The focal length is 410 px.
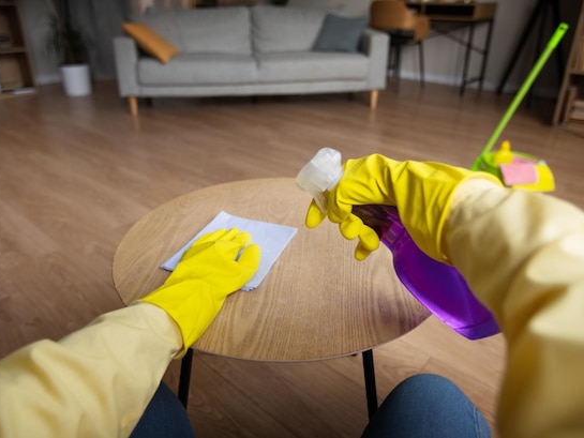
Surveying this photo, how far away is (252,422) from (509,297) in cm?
86

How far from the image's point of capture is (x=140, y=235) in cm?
94

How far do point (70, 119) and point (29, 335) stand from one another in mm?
2636

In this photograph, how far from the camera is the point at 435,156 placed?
2.51 meters

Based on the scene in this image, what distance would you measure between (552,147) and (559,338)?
296 cm

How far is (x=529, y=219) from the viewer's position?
0.99 ft

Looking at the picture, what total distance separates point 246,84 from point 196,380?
2.92 meters

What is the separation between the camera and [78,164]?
2.49 m

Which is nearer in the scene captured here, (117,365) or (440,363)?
(117,365)

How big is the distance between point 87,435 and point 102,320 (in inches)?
5.8

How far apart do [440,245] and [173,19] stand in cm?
400

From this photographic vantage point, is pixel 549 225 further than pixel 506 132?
No

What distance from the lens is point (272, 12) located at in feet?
12.7

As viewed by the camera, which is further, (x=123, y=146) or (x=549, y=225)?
(x=123, y=146)

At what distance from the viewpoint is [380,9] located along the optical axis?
3.93 m

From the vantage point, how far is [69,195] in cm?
210

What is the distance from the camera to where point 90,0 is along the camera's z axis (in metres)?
4.72

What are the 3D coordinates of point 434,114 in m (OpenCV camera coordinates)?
(1.22, -0.89, 3.48)

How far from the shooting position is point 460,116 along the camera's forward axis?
134 inches

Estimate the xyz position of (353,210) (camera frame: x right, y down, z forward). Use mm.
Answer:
(88, -12, 591)

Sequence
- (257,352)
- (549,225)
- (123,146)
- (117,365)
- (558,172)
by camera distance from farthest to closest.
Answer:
(123,146)
(558,172)
(257,352)
(117,365)
(549,225)

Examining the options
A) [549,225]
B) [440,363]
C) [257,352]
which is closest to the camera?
[549,225]

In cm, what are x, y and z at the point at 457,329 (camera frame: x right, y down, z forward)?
(23, 15, 56)
